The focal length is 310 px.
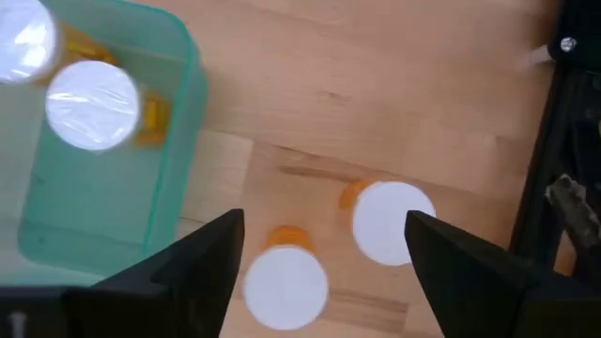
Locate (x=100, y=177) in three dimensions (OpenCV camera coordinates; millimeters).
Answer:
(-145, 8, 219)

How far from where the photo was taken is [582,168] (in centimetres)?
21.6

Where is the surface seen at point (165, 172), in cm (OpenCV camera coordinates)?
(-9.7, 0.4, 22.1)

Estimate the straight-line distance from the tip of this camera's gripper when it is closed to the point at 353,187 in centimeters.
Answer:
11.7

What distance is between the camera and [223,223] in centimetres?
8.9

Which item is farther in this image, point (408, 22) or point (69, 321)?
point (408, 22)

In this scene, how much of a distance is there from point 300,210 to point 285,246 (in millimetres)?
63

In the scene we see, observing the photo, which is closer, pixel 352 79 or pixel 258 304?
pixel 258 304

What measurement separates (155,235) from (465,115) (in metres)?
0.246

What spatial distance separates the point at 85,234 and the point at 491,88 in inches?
12.56

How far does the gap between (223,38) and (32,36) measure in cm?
10.8

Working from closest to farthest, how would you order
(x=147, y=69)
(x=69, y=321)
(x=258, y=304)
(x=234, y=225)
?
(x=69, y=321) → (x=234, y=225) → (x=258, y=304) → (x=147, y=69)

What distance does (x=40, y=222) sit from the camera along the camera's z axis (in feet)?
0.720

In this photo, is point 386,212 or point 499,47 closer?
point 386,212

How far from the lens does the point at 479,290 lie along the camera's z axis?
0.069m

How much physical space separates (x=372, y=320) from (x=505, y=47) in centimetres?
22.9

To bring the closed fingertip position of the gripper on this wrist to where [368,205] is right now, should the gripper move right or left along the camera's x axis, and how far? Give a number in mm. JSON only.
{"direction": "right", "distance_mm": 26}

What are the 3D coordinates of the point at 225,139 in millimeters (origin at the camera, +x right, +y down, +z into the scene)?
(-54, -20, 222)

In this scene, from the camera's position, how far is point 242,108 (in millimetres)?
221

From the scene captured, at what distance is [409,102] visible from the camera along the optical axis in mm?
225

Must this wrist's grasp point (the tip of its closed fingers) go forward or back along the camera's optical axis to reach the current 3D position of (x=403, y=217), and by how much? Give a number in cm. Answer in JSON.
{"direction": "forward", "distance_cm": 5.5}

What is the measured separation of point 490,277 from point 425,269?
2.7 cm

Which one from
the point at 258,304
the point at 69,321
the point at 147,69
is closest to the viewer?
the point at 69,321

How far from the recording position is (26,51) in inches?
5.84

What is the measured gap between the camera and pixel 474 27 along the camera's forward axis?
22.3 centimetres

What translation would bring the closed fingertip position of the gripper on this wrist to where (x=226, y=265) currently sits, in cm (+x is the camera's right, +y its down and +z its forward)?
(-3.1, 0.9, -2.3)

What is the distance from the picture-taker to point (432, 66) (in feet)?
0.735
